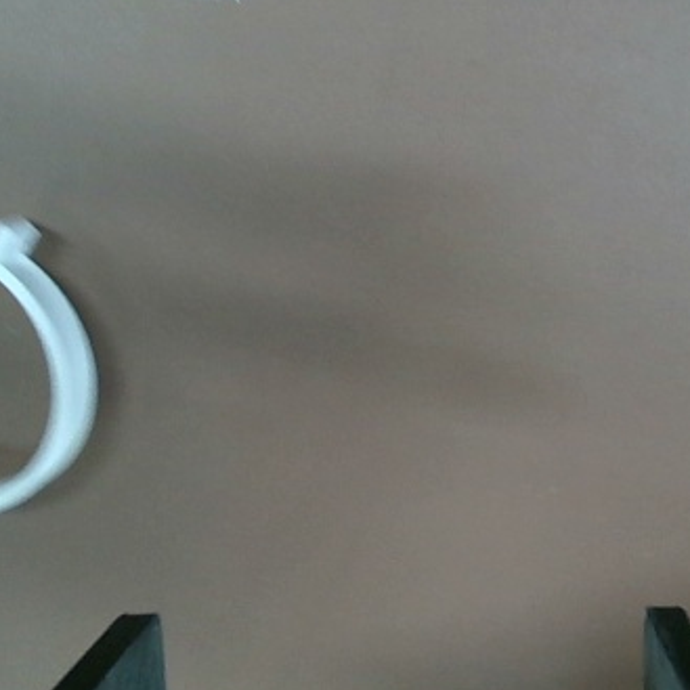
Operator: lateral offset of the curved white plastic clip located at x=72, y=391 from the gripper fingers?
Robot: Approximately 19.9 cm to the left.
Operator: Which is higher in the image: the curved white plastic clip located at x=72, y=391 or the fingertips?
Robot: In the image, the curved white plastic clip located at x=72, y=391 appears higher than the fingertips.
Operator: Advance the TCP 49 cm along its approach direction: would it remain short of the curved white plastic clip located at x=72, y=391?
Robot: no
